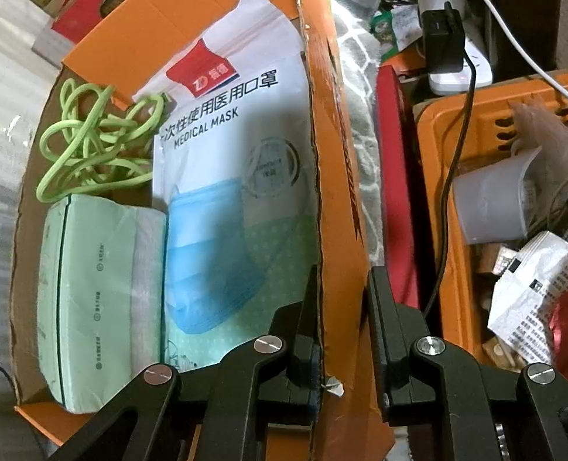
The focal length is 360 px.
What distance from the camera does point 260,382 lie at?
0.249ft

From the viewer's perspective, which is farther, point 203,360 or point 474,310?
point 474,310

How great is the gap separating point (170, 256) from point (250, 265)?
6.4 cm

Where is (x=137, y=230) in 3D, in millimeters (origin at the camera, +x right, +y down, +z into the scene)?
(-91, 2, 211)

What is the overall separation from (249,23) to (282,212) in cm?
11.5

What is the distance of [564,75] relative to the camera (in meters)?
0.182

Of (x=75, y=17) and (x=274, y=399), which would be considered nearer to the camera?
(x=274, y=399)

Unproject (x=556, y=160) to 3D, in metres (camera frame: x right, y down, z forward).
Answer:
(0.186, -0.044, 0.193)

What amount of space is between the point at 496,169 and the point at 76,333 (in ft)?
0.923

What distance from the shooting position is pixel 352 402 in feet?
0.333

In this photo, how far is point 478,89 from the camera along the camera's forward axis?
220 mm

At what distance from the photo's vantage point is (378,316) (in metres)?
0.091

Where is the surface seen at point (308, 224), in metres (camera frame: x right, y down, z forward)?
(0.012, -0.003, 0.175)

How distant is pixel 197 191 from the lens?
0.215 meters

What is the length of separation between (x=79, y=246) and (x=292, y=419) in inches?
6.26

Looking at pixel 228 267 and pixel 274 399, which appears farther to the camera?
pixel 228 267

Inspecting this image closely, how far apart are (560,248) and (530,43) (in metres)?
0.224

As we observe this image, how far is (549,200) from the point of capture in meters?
0.201

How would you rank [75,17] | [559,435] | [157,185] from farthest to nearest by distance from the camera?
[75,17], [157,185], [559,435]

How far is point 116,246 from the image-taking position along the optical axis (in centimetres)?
19.7

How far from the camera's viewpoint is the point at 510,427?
2.39 inches

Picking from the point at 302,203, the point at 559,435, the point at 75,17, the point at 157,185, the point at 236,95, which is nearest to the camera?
the point at 559,435

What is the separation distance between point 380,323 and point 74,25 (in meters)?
0.772
